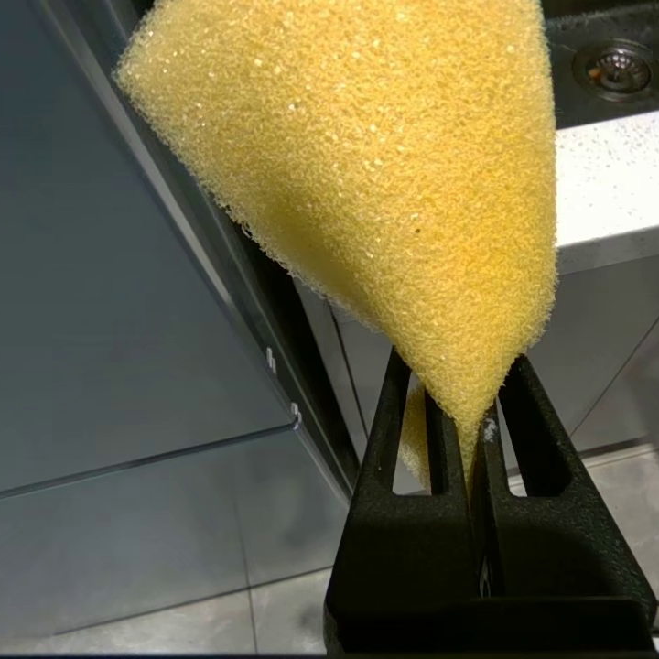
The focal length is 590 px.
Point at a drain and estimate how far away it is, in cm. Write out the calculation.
Position in the image: (612, 67)
Edges: (577, 80), (653, 63)
Size in pixels = √((653 - 577)² + (80 - 63)²) = 78 px
Physical size ≈ 10.4 cm
Distance from the camera = focal length × physical size / size in pixels = 590 × 10.4 / 78 = 78.7 cm
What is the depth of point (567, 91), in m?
0.792
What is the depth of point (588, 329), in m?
0.550
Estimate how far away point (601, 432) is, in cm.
93.4
